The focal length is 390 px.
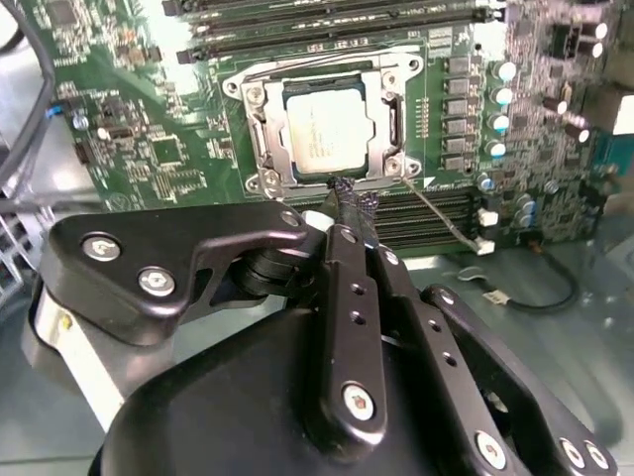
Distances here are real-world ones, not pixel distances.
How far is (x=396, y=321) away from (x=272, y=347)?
3.6 centimetres

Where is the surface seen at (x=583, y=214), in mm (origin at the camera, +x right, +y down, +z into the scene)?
(165, -13, 239)

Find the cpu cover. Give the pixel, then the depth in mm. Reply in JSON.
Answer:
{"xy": [388, 99], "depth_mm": 204}

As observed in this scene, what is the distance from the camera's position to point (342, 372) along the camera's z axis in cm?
6.6

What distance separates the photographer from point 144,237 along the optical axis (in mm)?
79

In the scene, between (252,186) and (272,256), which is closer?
(272,256)

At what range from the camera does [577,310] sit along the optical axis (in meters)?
0.203

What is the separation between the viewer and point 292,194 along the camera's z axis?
23.4 cm

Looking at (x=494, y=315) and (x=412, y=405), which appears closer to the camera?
(x=412, y=405)

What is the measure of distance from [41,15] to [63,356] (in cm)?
19.4

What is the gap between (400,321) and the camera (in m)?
0.095

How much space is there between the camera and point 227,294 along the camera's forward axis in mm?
103

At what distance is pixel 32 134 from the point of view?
181mm

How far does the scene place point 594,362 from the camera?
178 mm

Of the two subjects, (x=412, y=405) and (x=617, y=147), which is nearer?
(x=412, y=405)

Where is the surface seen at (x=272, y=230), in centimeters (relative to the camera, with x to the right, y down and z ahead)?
(-1.1, -0.1, 10.4)

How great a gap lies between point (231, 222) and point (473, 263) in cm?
19.4

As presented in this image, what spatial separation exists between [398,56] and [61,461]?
243mm
